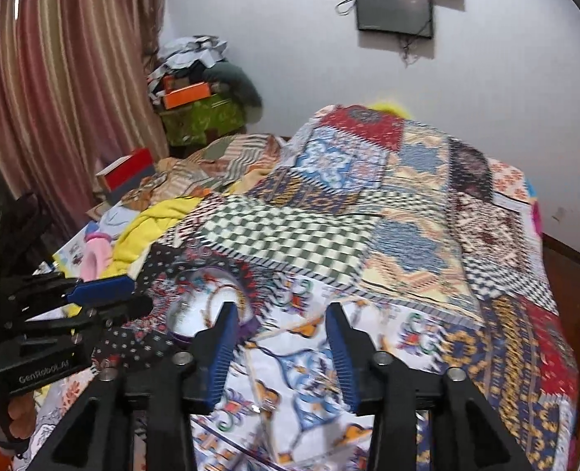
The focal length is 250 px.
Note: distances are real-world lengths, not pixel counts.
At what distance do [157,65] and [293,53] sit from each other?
44.29 inches

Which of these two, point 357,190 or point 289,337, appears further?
point 357,190

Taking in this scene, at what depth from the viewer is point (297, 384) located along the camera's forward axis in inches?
8.65

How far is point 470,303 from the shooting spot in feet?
0.83

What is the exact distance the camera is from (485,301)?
27.0 cm

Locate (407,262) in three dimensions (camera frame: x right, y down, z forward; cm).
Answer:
(15.9, 3.4, 31.9)

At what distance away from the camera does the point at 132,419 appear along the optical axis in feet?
0.18

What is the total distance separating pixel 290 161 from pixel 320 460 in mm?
595

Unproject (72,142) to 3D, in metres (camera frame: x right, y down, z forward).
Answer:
(-1.365, -0.619, 1.098)

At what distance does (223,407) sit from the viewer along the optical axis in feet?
0.65

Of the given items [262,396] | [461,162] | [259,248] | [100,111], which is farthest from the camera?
[100,111]

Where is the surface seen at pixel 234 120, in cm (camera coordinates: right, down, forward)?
(-37.2, -79.9, 161.3)

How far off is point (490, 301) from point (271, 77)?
1.68m

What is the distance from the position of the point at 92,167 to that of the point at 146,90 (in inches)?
26.03

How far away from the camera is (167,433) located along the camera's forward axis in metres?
0.04

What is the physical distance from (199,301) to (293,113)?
1568 millimetres

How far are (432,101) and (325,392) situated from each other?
1.43 metres

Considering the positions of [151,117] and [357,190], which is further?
[151,117]

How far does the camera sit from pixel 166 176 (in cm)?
89.6

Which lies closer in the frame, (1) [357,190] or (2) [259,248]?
(2) [259,248]

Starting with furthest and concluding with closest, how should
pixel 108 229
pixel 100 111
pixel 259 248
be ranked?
pixel 100 111 > pixel 108 229 > pixel 259 248

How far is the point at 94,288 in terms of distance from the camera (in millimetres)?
148

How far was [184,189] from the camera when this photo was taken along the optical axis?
811mm
